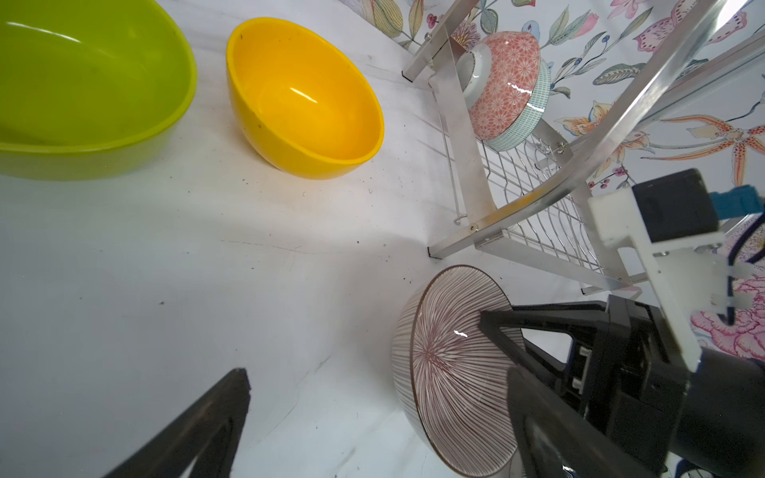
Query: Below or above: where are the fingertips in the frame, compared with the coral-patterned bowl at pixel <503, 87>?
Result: Below
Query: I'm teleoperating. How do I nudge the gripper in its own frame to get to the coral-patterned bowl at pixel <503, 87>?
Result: Right: 0.139 meters, up: 0.089 meters, forward: 0.264 meters
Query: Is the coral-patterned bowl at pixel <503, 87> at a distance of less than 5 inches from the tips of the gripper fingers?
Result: No
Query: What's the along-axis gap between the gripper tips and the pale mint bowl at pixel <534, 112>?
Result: Approximately 0.278 meters
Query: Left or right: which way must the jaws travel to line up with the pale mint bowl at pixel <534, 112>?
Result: Right
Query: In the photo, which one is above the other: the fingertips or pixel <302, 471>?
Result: The fingertips
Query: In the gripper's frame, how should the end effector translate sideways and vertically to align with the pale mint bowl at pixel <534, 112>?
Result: Right: 0.187 meters, up: 0.065 meters
